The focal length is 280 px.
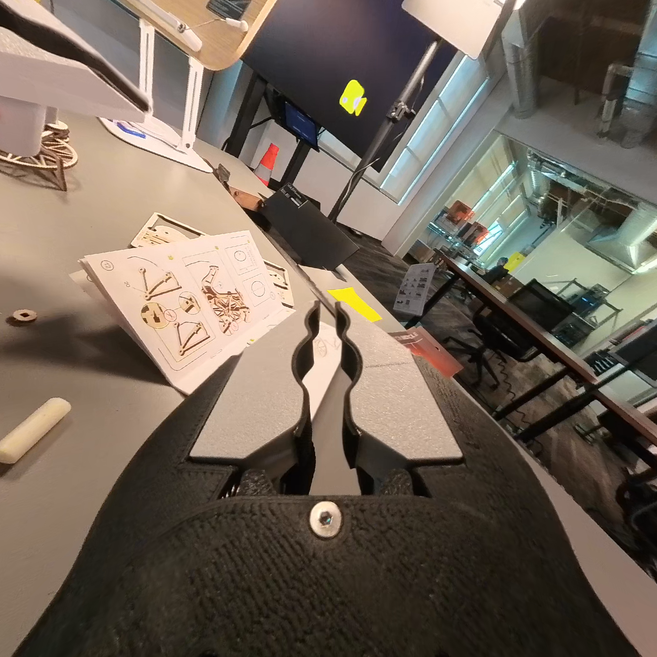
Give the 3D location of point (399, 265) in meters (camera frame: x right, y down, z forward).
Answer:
(1.285, -1.131, 4.966)

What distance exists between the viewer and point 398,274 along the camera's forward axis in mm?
4373

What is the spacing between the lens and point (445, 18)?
1.688ft

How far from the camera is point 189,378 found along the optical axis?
7.17 inches

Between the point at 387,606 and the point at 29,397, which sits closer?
the point at 387,606

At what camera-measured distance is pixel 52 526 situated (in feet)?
0.344

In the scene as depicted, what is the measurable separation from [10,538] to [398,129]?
2409mm

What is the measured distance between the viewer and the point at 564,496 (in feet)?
1.154

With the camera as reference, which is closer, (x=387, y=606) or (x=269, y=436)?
(x=387, y=606)

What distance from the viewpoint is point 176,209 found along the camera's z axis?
0.350 metres

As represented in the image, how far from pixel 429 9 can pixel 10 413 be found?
0.818 metres

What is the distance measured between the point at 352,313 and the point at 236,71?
287.1 cm

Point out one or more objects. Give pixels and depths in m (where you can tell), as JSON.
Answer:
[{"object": "spoked wooden wheel assembly", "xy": [46, 156]}, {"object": "small wooden washer", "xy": [22, 316], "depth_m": 0.152}, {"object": "instruction booklet", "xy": [184, 306], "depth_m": 0.197}, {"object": "white stick", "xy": [32, 430], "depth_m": 0.116}, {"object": "yellow note", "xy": [353, 304]}]

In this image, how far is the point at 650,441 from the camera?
140.3 centimetres

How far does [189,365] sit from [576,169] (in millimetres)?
5503

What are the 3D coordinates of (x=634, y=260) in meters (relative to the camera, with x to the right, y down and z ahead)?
(4.985, -1.108, 4.495)

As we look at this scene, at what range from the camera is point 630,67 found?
278.2 cm

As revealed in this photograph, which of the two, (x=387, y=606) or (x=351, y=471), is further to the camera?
(x=351, y=471)
